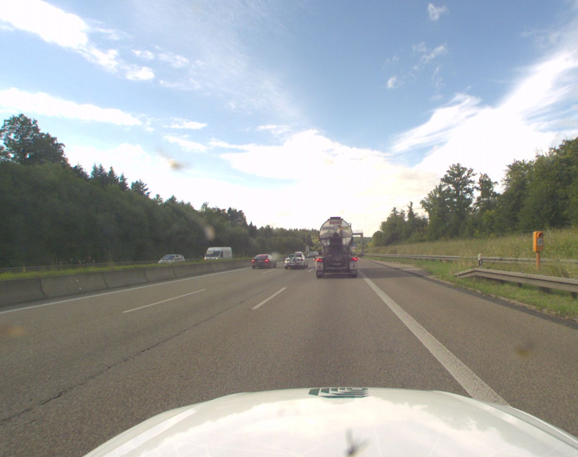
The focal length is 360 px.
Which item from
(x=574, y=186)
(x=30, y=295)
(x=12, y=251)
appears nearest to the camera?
(x=30, y=295)

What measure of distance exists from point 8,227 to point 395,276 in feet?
119

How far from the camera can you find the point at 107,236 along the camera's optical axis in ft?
179

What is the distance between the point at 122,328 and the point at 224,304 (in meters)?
3.43

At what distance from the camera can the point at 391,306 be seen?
31.1ft

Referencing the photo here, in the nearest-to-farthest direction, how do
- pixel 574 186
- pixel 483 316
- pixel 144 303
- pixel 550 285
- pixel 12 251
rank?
pixel 483 316 → pixel 550 285 → pixel 144 303 → pixel 12 251 → pixel 574 186

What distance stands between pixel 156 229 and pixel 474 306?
6531cm

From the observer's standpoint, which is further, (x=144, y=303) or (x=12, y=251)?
(x=12, y=251)

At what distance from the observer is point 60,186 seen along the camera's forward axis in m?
46.3

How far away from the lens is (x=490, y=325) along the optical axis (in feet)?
21.8

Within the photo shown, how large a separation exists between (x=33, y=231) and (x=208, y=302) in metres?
38.3

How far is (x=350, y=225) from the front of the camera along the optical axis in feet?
86.1

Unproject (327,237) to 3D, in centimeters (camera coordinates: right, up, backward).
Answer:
(241, -54, -2113)

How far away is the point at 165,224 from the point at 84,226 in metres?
19.4

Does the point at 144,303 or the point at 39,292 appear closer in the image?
the point at 144,303

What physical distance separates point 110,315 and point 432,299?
29.3 feet

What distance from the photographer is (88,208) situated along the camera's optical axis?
5143 centimetres

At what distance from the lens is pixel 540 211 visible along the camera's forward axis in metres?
56.3

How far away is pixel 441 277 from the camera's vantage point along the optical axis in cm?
1782

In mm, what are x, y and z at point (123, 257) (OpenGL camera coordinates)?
(-24358, -4487, -57942)

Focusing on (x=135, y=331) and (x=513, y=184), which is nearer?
(x=135, y=331)

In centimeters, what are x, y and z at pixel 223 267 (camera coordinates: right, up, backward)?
(-579, -364, -3442)

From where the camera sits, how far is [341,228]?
831 inches
